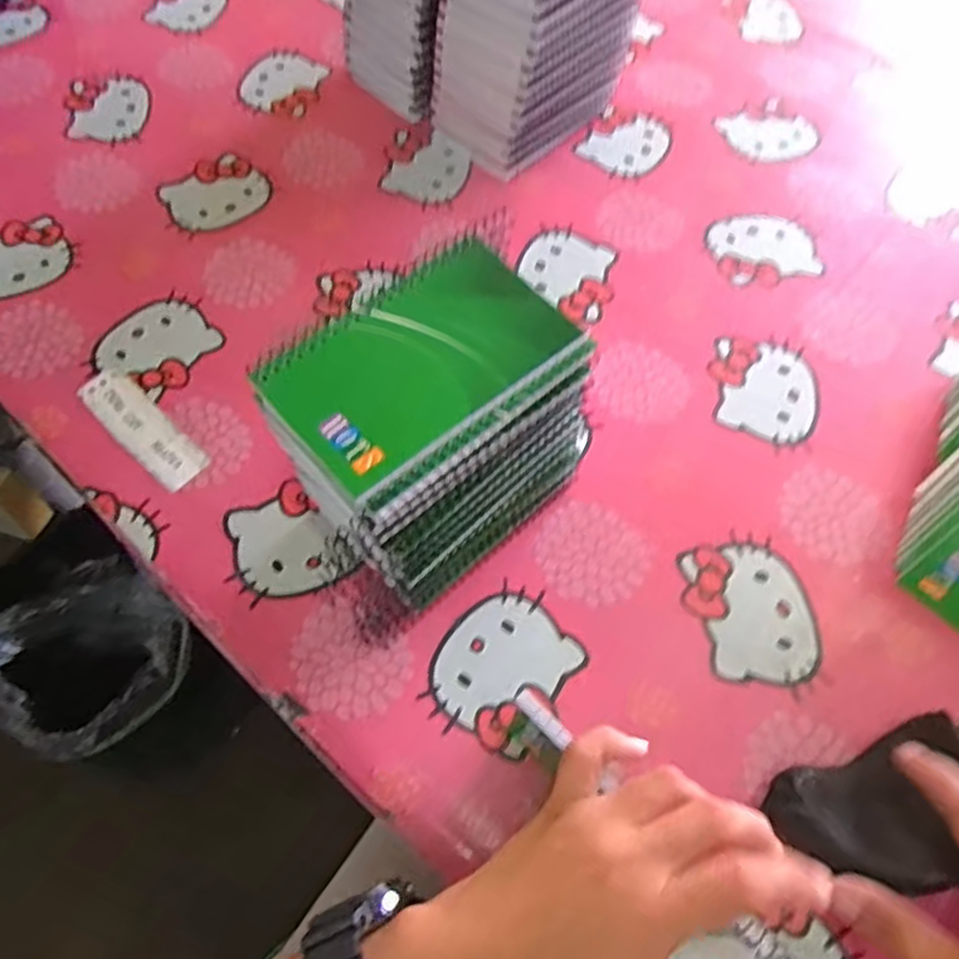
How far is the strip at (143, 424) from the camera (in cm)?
47.6
